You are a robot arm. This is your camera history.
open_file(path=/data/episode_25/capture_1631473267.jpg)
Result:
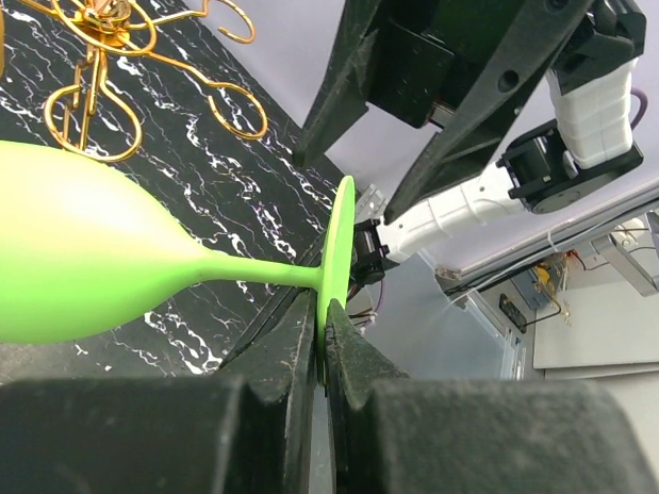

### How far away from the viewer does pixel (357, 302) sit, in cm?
74 centimeters

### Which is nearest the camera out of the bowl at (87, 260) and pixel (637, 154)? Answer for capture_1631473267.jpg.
the bowl at (87, 260)

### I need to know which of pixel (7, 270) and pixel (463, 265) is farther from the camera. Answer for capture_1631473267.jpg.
pixel (463, 265)

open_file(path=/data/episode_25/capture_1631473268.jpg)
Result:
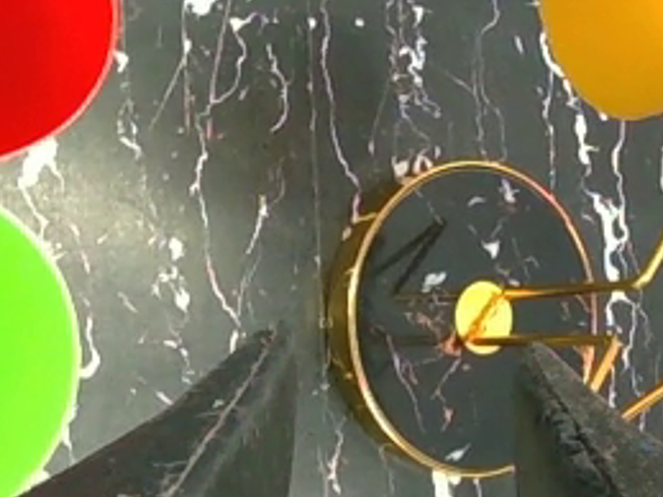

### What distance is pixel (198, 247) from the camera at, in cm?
44 centimeters

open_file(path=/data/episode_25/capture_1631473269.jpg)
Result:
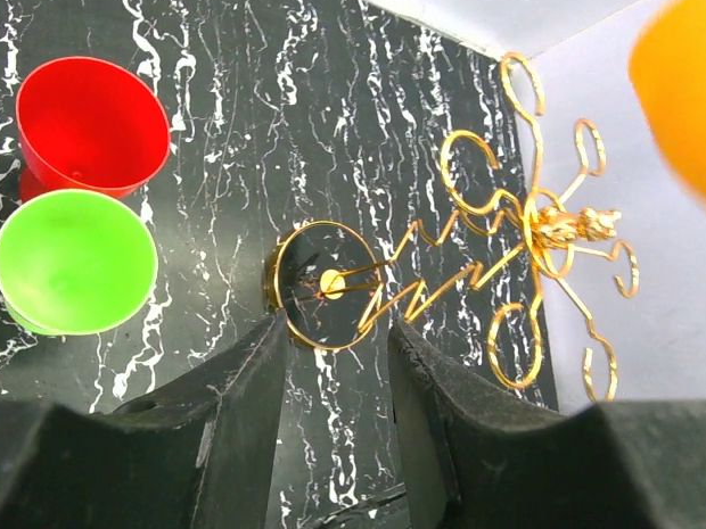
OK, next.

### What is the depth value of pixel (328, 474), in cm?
51 centimeters

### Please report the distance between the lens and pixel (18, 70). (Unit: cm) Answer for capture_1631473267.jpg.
53 centimeters

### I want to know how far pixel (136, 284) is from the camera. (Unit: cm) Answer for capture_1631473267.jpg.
14 centimeters

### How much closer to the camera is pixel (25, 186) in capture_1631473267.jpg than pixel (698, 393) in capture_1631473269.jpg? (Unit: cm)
57 centimeters

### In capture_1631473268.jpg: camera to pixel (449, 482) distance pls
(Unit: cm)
50 centimeters

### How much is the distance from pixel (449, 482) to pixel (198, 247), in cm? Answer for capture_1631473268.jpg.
18 centimeters

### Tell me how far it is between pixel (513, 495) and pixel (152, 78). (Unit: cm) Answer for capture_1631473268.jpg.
28 centimeters

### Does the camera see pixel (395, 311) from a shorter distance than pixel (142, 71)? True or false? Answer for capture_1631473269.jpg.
false

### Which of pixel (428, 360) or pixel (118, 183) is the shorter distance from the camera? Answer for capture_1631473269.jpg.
pixel (428, 360)

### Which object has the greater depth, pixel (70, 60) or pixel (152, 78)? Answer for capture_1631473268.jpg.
pixel (152, 78)

